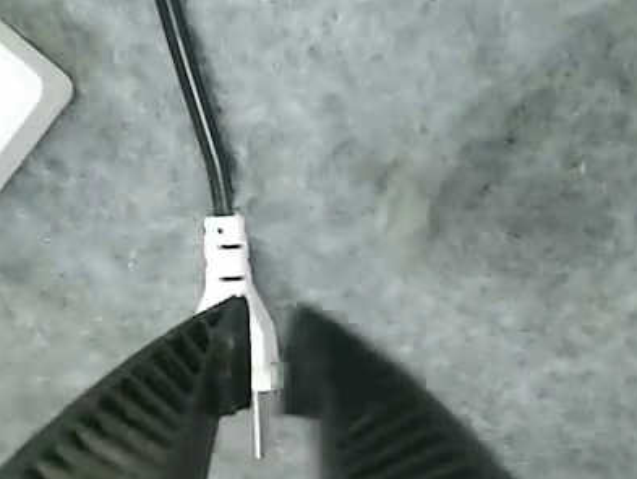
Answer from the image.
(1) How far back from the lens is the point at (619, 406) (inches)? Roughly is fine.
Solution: 7 in.
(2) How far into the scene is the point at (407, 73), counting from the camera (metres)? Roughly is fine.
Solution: 0.16 m.
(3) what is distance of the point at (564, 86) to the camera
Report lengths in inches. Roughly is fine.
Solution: 6 in.
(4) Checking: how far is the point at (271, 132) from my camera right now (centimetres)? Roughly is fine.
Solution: 16 cm.
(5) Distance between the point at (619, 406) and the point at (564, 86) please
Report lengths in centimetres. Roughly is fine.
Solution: 8 cm.
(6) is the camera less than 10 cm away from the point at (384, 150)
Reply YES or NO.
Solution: NO.
